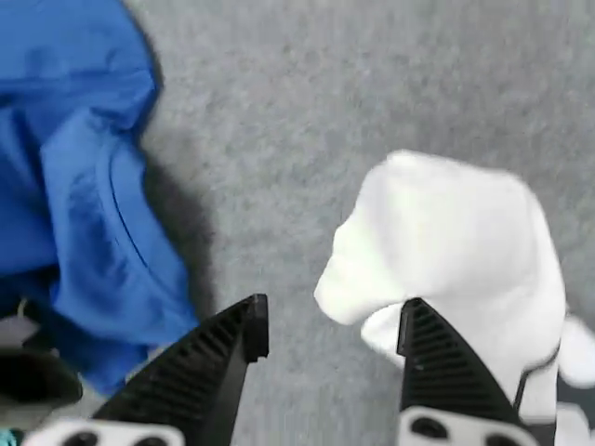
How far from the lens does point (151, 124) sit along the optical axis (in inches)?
10.24

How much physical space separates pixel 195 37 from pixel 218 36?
14 millimetres

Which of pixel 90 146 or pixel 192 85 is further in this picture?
pixel 192 85

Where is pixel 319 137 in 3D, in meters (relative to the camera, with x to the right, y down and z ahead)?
(0.020, -0.050, 0.260)

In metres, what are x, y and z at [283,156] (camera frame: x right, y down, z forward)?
(-0.003, -0.038, 0.260)

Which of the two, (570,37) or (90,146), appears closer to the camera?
(90,146)

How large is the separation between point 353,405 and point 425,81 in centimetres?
20.7

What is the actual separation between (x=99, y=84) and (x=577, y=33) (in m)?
0.29

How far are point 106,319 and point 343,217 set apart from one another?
0.14 metres

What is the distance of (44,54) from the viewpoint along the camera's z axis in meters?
0.25

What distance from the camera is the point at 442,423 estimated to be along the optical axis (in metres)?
0.07

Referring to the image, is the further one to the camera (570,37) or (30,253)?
(570,37)

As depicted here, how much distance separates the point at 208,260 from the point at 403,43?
0.585ft

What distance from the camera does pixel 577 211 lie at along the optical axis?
0.857 ft

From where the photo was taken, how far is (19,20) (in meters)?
0.25

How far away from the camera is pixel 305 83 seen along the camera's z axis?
10.18 inches

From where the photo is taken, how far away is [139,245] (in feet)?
0.72

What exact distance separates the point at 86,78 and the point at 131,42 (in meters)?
0.03

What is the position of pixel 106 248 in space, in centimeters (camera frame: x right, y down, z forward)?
(-9.3, 1.5, 21.8)

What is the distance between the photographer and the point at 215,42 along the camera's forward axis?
10.13 inches

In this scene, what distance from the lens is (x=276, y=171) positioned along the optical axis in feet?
0.86
